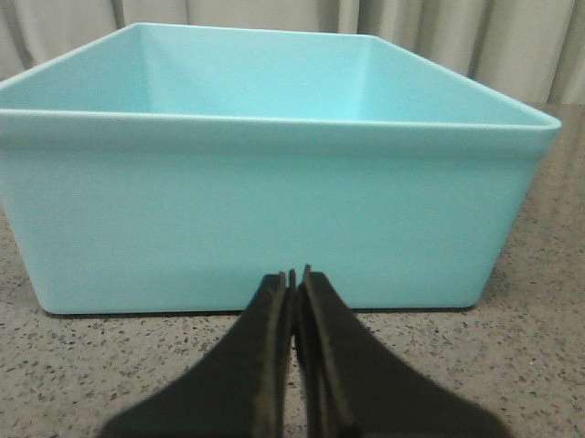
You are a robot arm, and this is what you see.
how much farther is the spot at (x=159, y=324) compared to the spot at (x=486, y=155)
Report lengths in millimetres. Use a full sentence.
=> The range offset of the spot at (x=159, y=324) beyond the spot at (x=486, y=155) is 31 mm.
Looking at this photo, what's the depth of the spot at (x=176, y=56)? Report lengths in millimetres. Use a full sentence.
=> Looking through the camera, the spot at (x=176, y=56) is about 450 mm away.
Of the spot at (x=5, y=41) and the spot at (x=32, y=95), which is a longer way from the camera? Use a full sentence.
=> In terms of distance to the camera, between the spot at (x=5, y=41) and the spot at (x=32, y=95) the larger belongs to the spot at (x=5, y=41).
